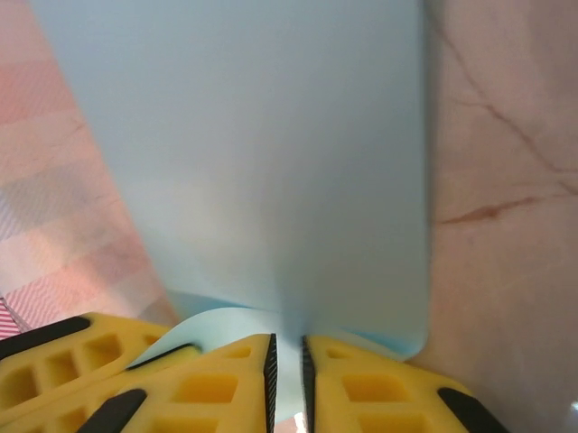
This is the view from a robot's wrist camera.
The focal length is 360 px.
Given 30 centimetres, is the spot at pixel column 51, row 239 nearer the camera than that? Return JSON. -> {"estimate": true}
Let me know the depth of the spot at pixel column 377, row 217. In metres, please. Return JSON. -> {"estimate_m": 0.063}
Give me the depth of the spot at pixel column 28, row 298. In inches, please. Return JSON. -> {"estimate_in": 15.2}
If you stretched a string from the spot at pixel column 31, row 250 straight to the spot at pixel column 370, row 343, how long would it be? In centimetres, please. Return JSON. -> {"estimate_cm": 28.1}
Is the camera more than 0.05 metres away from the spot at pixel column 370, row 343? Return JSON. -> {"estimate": true}
